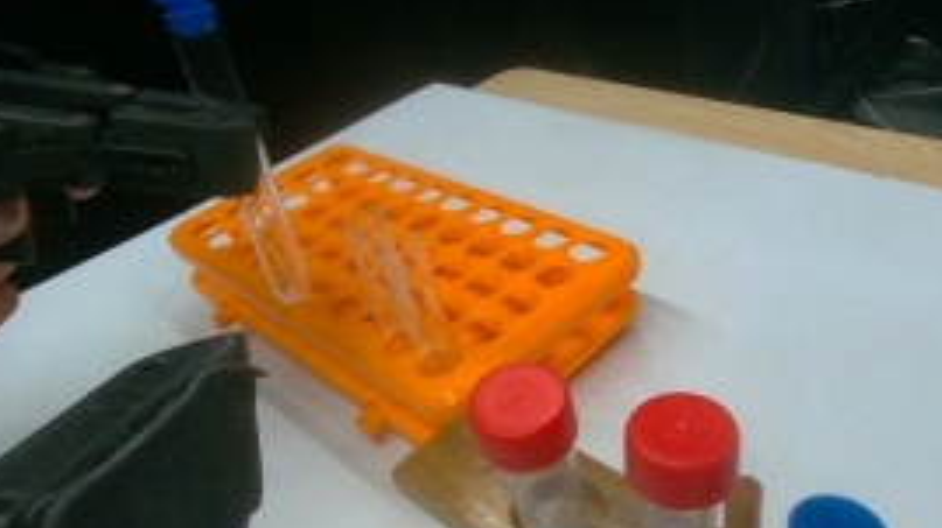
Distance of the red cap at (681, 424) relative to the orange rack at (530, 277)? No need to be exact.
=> About 20 cm apart.
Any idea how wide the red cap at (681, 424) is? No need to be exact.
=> About 2 cm, judging by the image.
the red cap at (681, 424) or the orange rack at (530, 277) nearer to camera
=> Going with the red cap.
